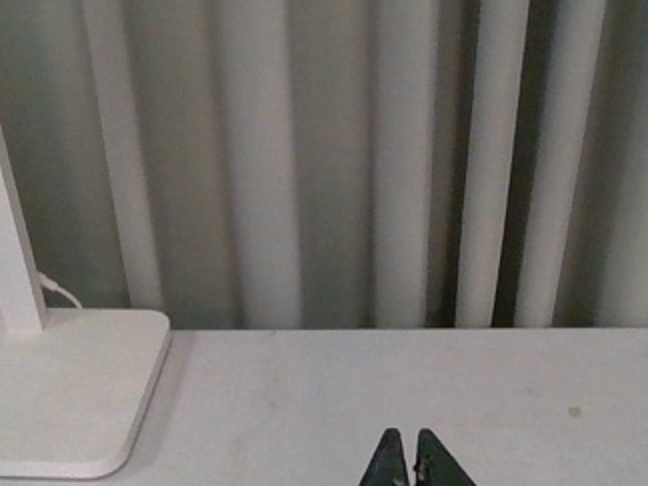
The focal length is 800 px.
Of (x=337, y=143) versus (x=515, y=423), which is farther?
(x=337, y=143)

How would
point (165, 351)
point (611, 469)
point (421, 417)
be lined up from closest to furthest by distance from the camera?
1. point (611, 469)
2. point (421, 417)
3. point (165, 351)

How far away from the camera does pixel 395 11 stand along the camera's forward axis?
1.681 feet

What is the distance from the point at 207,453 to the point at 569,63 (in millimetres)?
333

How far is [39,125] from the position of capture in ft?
1.896

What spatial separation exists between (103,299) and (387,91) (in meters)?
0.288

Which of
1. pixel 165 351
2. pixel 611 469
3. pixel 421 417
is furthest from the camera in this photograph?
pixel 165 351

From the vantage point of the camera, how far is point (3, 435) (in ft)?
1.546

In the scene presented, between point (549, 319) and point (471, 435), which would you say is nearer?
point (471, 435)

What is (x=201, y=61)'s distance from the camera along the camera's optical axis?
55.2 cm

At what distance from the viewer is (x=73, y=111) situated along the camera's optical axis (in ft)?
1.878

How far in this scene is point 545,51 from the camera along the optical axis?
0.531 meters

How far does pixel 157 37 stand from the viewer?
54.4 cm

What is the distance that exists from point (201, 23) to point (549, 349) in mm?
333

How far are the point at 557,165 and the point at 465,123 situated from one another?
0.070 m

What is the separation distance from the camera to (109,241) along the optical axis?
62.1 centimetres

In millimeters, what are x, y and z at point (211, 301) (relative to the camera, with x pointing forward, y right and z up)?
(643, -91, -47)

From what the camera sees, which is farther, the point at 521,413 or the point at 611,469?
the point at 521,413

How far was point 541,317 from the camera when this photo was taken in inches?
23.71

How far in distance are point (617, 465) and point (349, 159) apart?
0.892 feet

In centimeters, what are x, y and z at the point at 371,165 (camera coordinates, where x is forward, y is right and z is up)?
(58.1, 3.4, 5.6)

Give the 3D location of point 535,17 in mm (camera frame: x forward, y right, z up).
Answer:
(524, 138, 148)

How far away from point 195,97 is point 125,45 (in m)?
0.059
